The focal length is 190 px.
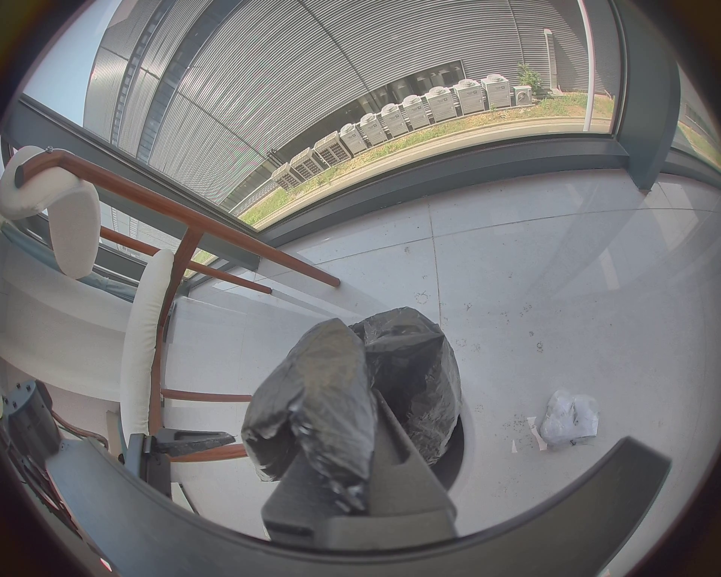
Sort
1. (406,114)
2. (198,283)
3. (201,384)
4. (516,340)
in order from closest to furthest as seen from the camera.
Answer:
1. (516,340)
2. (406,114)
3. (201,384)
4. (198,283)

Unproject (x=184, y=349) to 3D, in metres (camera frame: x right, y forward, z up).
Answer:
(-1.460, 1.249, -0.500)

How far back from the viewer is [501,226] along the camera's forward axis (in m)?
0.376

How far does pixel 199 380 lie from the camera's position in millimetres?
942

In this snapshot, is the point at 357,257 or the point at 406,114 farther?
the point at 357,257

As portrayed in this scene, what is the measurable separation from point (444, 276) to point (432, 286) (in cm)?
3.5

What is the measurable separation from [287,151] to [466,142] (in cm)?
50.1

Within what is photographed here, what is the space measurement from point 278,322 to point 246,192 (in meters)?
0.508

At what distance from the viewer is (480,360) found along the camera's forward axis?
12.98 inches

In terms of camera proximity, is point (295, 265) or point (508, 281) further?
point (295, 265)

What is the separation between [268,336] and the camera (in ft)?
2.207

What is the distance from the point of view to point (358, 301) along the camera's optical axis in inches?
20.34

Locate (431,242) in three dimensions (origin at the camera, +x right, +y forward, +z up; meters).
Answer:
(0.179, 0.459, 0.114)

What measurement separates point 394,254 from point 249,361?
68.5 centimetres

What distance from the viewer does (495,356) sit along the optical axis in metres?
0.318

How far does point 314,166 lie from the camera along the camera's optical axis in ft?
1.757

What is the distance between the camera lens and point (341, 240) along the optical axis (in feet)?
2.028

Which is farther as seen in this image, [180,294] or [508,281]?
[180,294]

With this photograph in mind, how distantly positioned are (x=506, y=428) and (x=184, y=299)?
2.419m

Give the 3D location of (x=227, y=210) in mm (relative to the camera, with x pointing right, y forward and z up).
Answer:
(-578, 720, 343)

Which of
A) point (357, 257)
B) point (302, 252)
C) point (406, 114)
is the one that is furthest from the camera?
point (302, 252)

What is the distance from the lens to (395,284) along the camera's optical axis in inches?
18.77

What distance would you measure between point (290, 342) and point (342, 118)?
2.171ft
